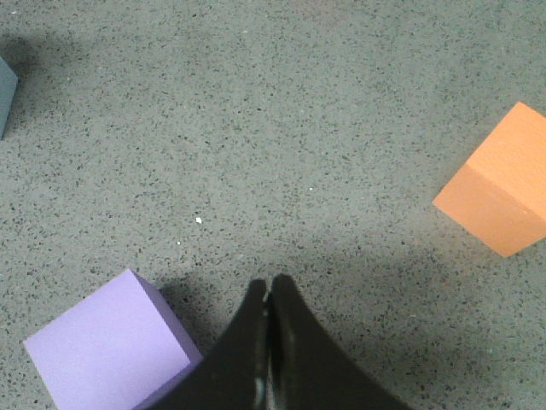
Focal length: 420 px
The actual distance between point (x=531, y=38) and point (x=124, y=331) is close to 38.9 cm.
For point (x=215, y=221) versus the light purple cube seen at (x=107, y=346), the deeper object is point (x=215, y=221).
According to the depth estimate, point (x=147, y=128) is 32.8 cm from the camera.
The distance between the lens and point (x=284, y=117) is 33.2 cm.
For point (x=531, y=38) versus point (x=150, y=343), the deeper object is point (x=531, y=38).
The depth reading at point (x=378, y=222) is 29.7 cm.
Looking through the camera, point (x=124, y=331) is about 21.1 cm away.
